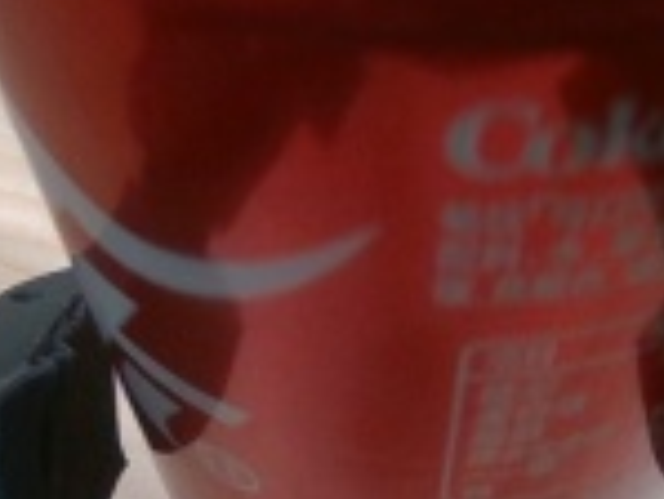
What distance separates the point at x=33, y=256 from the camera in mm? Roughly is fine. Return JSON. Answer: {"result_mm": 203}
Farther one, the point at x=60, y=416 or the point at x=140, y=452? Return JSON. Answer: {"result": "point at x=140, y=452"}
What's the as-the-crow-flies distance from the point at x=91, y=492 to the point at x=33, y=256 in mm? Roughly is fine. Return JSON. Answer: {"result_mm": 125}
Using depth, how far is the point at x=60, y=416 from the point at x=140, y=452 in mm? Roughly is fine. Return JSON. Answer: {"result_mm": 99}
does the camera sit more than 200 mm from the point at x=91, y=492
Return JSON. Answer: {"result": false}
